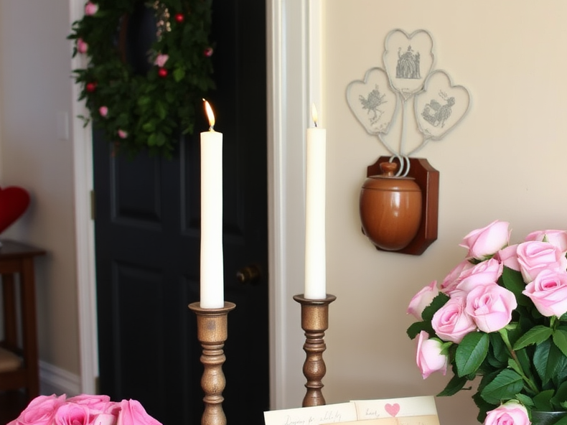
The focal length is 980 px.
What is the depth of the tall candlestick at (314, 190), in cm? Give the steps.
Endpoints: (315, 107), (315, 300)
Physical size ≈ 28.4 cm
Apparent size = 300 − 107 = 193 px
Distance from the camera = focal length × physical size / apparent size = 980 × 28.4 / 193 = 144.2 cm
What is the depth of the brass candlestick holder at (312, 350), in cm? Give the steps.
Endpoints: (314, 299), (312, 406)
Physical size ≈ 16.3 cm
Apparent size = √((314 − 312)² + (406 − 299)²) = 107 px
Distance from the camera = focal length × physical size / apparent size = 980 × 16.3 / 107 = 149.3 cm
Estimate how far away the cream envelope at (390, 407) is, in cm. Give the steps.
Endpoints: (355, 410), (436, 405)
Physical size ≈ 12.1 cm
Apparent size = √((436 − 355)² + (410 − 405)²) = 81 px
Distance from the camera = focal length × physical size / apparent size = 980 × 12.1 / 81 = 146.4 cm
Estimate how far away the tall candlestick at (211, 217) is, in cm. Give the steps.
Endpoints: (211, 108), (211, 308)
Physical size ≈ 27.3 cm
Apparent size = 308 − 108 = 200 px
Distance from the camera = focal length × physical size / apparent size = 980 × 27.3 / 200 = 133.8 cm
